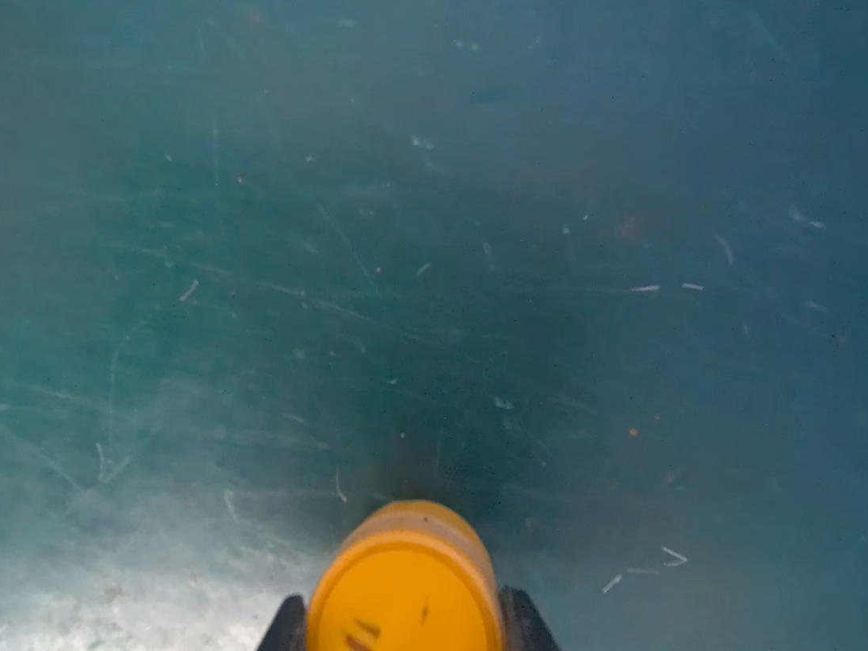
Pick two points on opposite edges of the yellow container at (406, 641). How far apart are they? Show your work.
Real size: about 2.9 cm
Edges: (308, 636), (501, 636)
Size in the image = 501 - 308 = 193 px
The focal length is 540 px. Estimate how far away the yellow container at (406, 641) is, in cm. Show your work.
Distance = focal length * real size / size in the image = 540 * 2.9 / 193 = 8.1 cm
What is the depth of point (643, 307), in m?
0.123
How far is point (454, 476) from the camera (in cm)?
12.2
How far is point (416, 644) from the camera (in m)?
0.078
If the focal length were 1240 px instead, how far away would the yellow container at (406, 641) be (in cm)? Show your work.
Distance = focal length * real size / size in the image = 1240 * 2.9 / 193 = 18.6 cm
